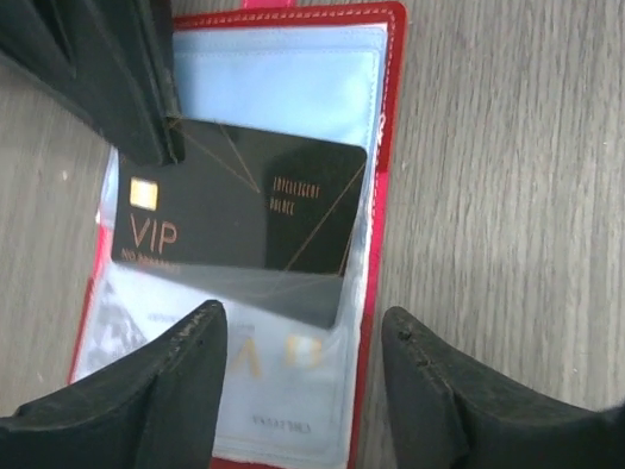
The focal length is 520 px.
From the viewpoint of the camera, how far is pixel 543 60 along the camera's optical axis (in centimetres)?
15.6

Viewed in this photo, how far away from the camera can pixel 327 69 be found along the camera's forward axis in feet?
0.562

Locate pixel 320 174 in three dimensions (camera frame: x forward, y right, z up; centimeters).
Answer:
(15.1, 0.2, 1.7)

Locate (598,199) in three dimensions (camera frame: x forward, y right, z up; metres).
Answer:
(0.144, 0.080, 0.010)

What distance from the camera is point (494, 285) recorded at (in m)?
0.147

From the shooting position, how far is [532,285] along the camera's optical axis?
0.144 m

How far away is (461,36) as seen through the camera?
166mm

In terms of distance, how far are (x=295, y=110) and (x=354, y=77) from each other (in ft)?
0.070

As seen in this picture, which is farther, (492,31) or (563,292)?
(492,31)

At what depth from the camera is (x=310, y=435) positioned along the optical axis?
15.2 cm

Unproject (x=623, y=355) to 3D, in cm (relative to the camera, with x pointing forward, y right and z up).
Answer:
(13.4, 8.2, -3.2)

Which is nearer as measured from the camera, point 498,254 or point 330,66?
point 498,254

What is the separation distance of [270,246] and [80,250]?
8.2 cm

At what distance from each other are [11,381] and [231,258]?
10.3cm

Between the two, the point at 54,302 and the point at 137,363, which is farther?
the point at 54,302

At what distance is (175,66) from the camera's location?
0.190m

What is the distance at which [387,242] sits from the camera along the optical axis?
0.159m

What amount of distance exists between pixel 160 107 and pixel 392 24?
8.0cm

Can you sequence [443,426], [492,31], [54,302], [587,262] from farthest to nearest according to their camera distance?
1. [54,302]
2. [492,31]
3. [587,262]
4. [443,426]

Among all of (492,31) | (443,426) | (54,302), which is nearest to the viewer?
(443,426)

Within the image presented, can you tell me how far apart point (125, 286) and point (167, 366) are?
0.298 ft

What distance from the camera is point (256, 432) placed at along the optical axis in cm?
15.6
